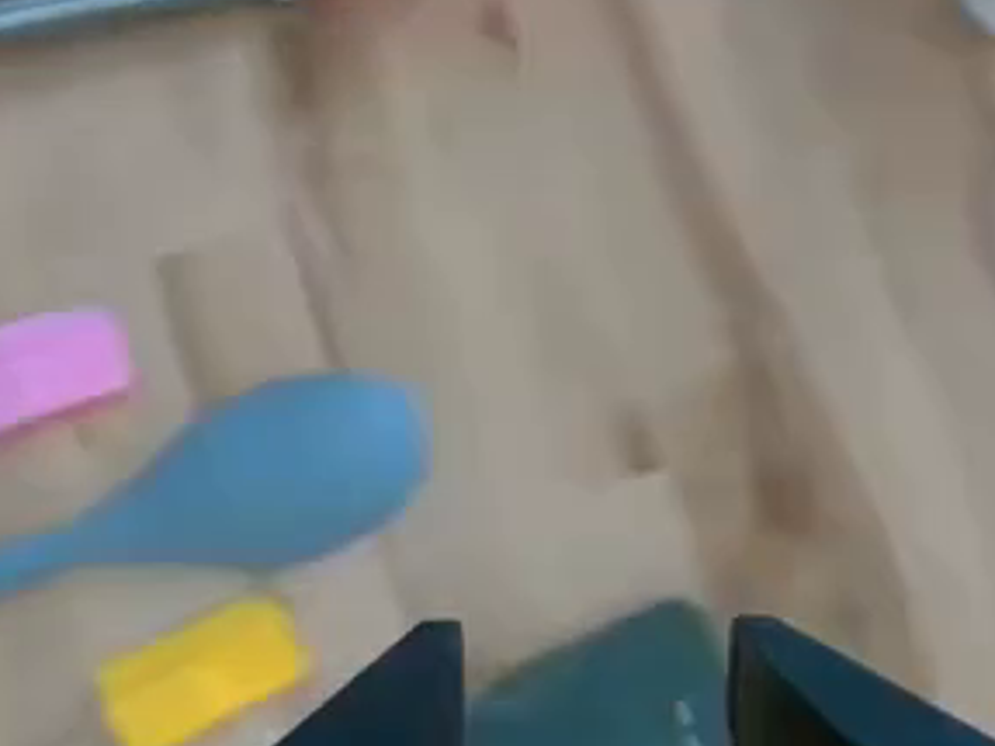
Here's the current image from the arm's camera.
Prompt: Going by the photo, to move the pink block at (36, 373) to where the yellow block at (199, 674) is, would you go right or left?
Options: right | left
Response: right

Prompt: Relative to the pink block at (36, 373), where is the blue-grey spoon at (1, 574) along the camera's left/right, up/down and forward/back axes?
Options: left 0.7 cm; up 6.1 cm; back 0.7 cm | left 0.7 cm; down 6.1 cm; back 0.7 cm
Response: left 0.7 cm; down 6.1 cm; back 0.7 cm

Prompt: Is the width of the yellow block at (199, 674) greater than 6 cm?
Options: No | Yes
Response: No

